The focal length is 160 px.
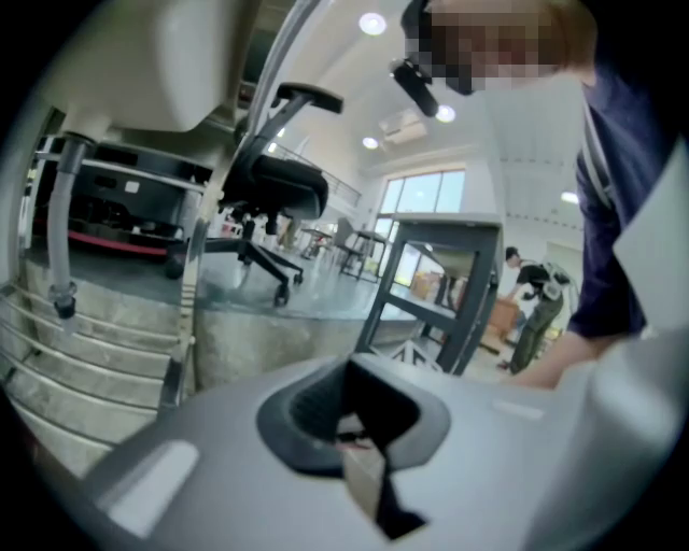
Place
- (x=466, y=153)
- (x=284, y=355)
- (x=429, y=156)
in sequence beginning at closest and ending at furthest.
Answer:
(x=284, y=355)
(x=466, y=153)
(x=429, y=156)

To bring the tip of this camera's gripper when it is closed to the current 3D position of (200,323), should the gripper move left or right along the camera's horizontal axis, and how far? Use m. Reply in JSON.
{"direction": "left", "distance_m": 0.375}

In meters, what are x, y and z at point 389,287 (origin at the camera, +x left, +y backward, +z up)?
(-0.172, -0.631, -0.044)

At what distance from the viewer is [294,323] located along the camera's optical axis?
1.578ft

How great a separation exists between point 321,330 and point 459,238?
21.65 inches

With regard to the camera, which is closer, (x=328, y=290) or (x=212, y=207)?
(x=212, y=207)

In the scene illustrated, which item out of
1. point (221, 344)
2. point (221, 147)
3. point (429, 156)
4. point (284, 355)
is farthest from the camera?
point (429, 156)

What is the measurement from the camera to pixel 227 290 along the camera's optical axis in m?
0.45

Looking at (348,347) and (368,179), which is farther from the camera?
(368,179)

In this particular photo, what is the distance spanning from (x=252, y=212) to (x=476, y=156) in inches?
224.08

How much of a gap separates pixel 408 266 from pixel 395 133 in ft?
13.08

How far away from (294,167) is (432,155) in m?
5.59

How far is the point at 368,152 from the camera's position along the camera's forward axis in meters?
5.52

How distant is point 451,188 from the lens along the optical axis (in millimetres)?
3940

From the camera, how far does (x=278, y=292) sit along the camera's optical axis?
1.633ft

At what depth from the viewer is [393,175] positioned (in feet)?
17.92

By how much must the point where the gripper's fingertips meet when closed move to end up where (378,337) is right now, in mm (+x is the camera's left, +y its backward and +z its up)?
(-154, -664, -250)

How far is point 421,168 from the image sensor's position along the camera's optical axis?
4484mm

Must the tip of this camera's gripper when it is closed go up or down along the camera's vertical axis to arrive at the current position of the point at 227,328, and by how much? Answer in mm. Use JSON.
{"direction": "down", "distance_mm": 86}

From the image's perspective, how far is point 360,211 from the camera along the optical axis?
6271 millimetres

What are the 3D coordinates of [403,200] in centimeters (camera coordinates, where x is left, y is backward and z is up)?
(-198.2, -514.2, 264.7)

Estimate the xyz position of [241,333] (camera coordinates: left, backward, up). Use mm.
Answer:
(289, -391, -156)

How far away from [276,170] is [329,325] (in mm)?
545

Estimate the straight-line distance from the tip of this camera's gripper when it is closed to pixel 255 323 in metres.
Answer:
0.41

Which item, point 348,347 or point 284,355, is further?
point 348,347

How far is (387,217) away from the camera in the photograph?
18.125ft

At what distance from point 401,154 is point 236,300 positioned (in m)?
6.38
